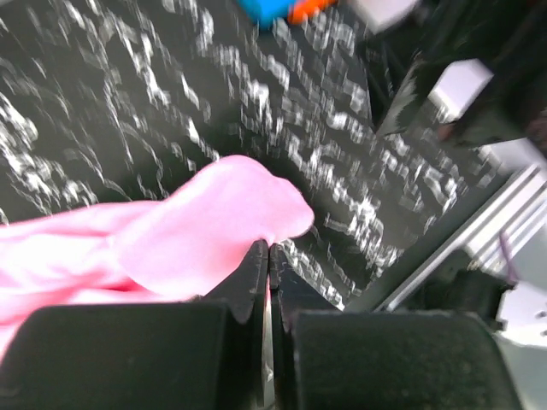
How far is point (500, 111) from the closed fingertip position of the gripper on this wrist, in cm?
12.8

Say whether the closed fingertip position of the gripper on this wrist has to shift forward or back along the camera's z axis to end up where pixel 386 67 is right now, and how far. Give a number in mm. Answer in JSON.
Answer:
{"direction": "forward", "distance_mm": 37}

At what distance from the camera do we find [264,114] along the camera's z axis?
1.748ft

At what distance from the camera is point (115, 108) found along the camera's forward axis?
0.499 metres

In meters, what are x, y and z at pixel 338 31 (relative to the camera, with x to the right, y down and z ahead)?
(0.111, -0.311, 0.580)

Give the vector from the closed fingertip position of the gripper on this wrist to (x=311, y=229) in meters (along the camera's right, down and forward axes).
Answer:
(0.059, 0.013, 0.365)

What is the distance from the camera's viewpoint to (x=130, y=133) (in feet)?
1.628

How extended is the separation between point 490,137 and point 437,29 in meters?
0.070

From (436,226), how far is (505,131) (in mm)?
408

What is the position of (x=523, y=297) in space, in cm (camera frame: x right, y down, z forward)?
(27.5, 9.9, 36.5)

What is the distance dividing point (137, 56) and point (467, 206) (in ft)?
1.945

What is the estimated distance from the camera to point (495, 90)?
0.149 metres

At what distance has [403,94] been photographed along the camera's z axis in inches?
6.66

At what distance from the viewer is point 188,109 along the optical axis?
516 mm

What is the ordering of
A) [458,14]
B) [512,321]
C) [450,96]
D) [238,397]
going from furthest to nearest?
[450,96], [512,321], [458,14], [238,397]

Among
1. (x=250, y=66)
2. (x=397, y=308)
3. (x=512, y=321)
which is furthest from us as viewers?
(x=250, y=66)

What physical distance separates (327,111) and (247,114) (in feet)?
0.438

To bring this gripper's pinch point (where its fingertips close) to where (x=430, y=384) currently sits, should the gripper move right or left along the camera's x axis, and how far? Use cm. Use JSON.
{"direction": "right", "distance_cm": 1.6}

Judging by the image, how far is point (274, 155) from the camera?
0.525 m

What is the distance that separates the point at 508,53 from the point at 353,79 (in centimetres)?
45.3

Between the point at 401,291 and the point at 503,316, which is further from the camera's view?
the point at 401,291

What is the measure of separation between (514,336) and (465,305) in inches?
2.20

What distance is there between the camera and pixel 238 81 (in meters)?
0.536

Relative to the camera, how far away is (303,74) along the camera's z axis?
555 millimetres

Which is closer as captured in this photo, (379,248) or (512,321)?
(512,321)

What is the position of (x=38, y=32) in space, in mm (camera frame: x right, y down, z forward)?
(-358, -268, 500)
